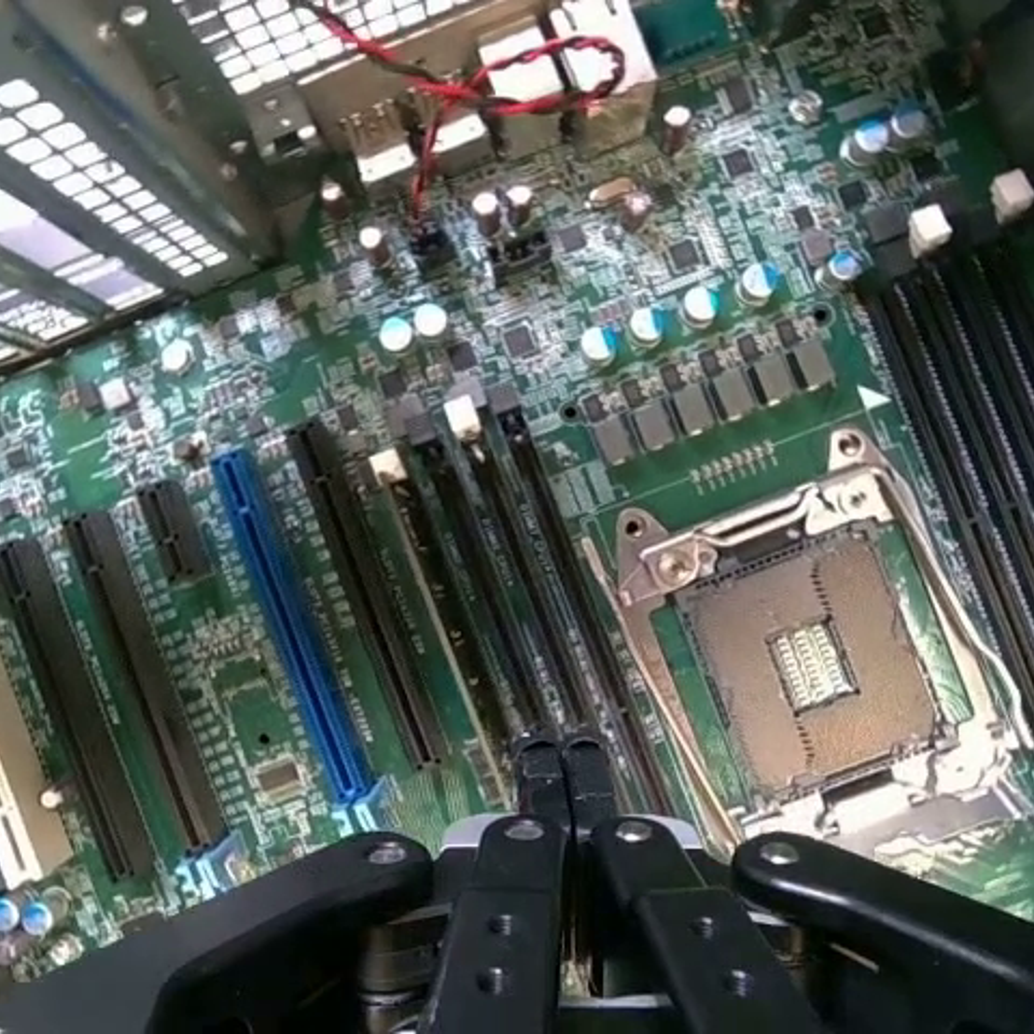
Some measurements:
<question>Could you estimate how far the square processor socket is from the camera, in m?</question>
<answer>0.207 metres</answer>
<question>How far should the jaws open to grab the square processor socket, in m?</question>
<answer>0.048 metres</answer>
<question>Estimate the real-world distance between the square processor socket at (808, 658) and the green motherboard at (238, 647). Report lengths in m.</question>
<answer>0.143 metres</answer>
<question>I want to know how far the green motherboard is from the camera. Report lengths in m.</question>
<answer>0.217 metres</answer>
